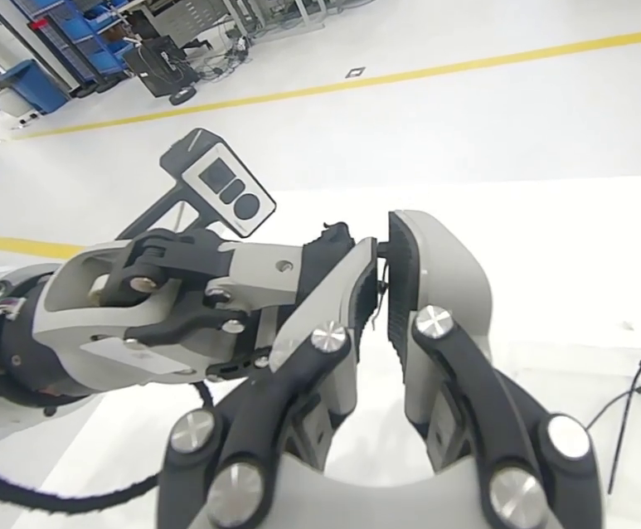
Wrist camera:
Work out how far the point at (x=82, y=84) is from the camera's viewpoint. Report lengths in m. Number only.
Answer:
4.740
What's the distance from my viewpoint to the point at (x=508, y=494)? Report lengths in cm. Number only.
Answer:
5.6
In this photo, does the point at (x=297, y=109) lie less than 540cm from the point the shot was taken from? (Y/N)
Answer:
Y
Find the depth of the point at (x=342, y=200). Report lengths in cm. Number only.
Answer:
53.9
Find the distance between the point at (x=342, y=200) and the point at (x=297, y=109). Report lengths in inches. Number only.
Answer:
82.9
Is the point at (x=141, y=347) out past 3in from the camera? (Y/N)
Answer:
Y
